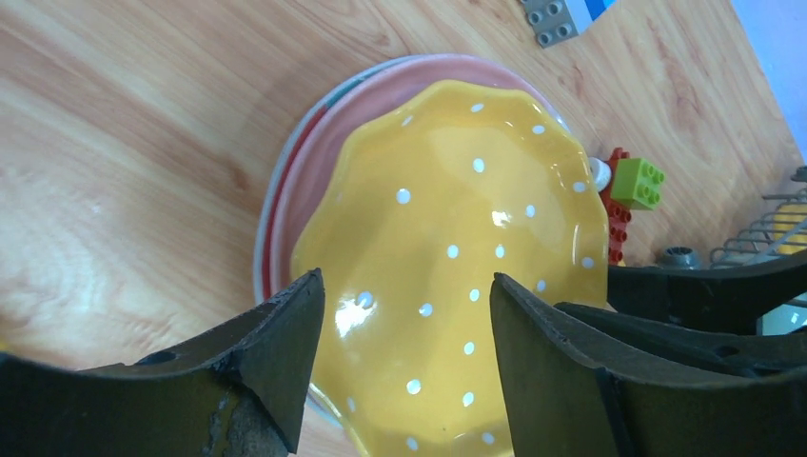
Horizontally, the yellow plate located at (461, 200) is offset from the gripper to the right.
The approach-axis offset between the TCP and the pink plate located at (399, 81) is 3.7 in.
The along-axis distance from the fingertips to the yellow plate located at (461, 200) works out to 2.5 in.
